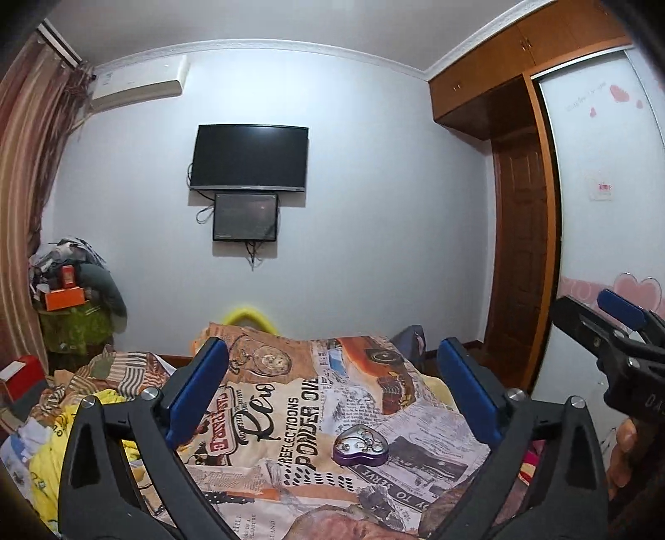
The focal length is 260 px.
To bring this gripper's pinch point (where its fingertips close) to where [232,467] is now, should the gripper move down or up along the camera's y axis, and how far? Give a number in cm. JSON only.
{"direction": "down", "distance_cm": 30.1}

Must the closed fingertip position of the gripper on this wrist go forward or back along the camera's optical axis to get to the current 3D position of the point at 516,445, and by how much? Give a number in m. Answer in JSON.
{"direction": "back", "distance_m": 0.088}

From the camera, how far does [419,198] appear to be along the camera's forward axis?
5.972 ft

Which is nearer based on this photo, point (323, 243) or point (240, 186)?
point (240, 186)

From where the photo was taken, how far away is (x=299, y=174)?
59.16 inches

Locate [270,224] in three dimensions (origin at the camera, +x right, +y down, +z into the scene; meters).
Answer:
(-0.379, -0.259, 1.481)

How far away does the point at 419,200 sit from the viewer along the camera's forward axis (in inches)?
71.74

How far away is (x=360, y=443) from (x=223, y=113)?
73.15 inches

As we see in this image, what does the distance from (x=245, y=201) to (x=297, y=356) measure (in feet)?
3.192

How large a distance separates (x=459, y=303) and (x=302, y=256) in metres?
1.420

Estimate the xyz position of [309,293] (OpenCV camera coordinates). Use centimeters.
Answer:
(-16.2, 16.7, 166.6)

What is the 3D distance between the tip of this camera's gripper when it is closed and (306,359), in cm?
84.5

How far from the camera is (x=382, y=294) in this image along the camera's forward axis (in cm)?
181.5

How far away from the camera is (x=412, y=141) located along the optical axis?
1.762 metres

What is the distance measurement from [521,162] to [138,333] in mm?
3262

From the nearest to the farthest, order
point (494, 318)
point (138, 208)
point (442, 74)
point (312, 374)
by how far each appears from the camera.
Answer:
point (312, 374) → point (138, 208) → point (442, 74) → point (494, 318)

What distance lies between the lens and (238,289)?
153.6 centimetres

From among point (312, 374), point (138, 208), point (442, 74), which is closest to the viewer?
point (312, 374)

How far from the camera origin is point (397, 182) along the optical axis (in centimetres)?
175.9

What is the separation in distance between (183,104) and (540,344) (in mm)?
2617

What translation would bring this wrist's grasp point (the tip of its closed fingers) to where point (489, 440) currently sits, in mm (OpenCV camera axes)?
(53, 24, -71)

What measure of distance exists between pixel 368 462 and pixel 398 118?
2080 mm

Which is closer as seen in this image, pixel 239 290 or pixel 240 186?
pixel 240 186

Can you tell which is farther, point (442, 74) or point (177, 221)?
point (442, 74)

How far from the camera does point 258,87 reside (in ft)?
4.623

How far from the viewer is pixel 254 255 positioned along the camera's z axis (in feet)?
5.067

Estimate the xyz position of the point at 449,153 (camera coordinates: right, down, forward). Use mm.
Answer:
(992, -982, 1870)
